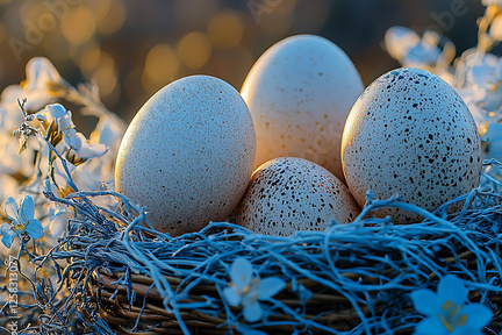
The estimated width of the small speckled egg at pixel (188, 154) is 2 inches.
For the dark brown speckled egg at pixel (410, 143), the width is 2 inches.
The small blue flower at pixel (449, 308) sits 8 inches from the camera.
